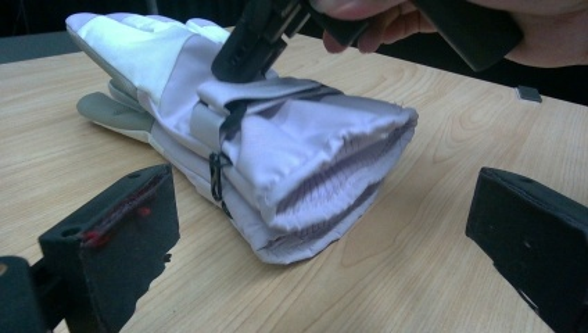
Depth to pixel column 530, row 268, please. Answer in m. That's 0.071 m.
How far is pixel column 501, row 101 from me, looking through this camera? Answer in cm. Approximately 33.7 cm.
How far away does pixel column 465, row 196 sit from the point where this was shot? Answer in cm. 20.4 cm or so.
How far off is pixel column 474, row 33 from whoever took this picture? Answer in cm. The camera is 13.8 cm from pixel column 474, row 33.
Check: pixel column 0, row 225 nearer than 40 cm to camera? yep
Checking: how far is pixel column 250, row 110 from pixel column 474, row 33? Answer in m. Approximately 0.111 m.
